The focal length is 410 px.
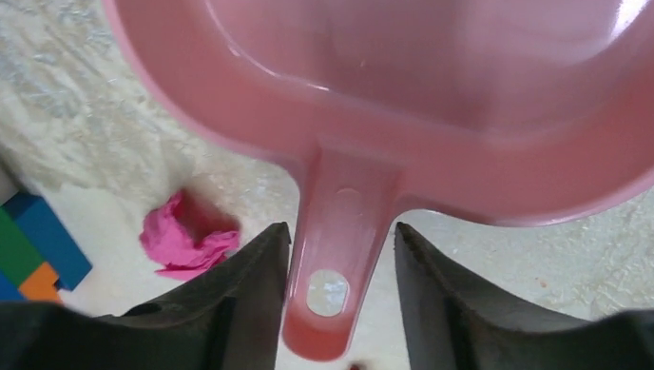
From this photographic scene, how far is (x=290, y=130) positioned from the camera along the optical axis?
116 mm

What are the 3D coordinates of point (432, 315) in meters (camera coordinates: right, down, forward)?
(0.024, 0.029, 0.091)

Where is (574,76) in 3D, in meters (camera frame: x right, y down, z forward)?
(0.066, -0.029, 0.107)

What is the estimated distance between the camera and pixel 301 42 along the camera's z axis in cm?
12.2

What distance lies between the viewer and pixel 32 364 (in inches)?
1.33

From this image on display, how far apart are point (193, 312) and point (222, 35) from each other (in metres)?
0.086

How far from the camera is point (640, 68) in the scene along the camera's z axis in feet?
0.325

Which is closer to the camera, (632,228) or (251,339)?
(251,339)

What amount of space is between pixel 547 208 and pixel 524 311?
32mm

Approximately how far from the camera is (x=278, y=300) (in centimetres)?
13.4

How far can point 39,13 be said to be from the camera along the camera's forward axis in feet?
0.478

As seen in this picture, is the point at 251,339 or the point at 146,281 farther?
the point at 146,281

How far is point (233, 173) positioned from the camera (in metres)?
0.172

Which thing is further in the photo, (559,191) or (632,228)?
(632,228)

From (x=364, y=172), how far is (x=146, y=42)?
6.5 centimetres

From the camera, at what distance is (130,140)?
0.578 ft

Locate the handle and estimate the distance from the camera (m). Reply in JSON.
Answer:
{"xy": [337, 236], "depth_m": 0.126}

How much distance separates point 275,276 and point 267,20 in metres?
0.076
